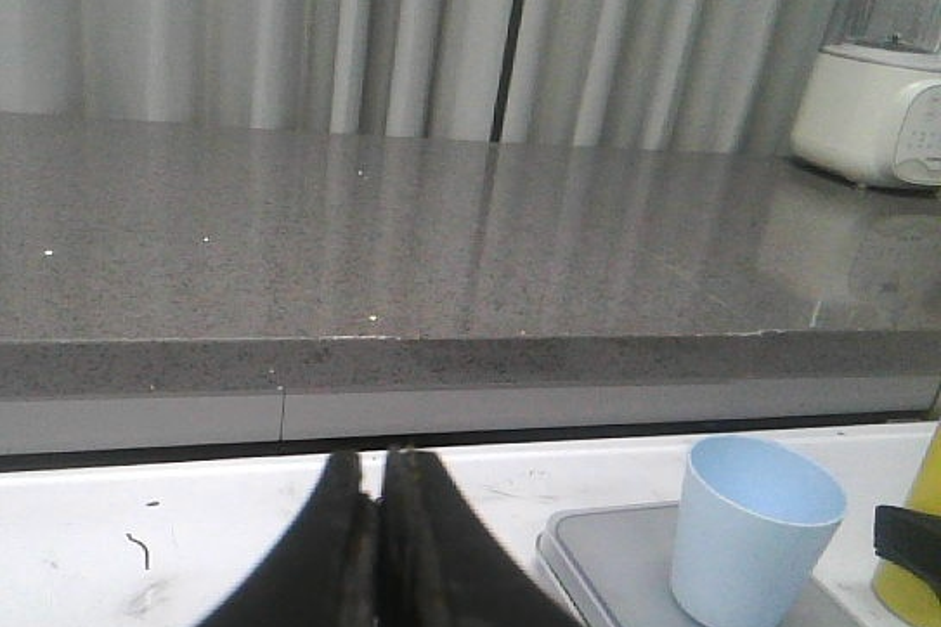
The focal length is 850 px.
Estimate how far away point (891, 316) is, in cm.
73.6
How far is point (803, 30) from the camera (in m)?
1.302
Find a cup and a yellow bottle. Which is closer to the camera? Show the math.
Cup: pixel (742, 555), depth ≈ 41.1 cm
Yellow bottle: pixel (908, 598), depth ≈ 51.4 cm
Compare the depths: 41.1 < 51.4
Answer: cup
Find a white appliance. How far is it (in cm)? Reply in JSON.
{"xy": [869, 113], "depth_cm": 115.3}
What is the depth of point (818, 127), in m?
1.231
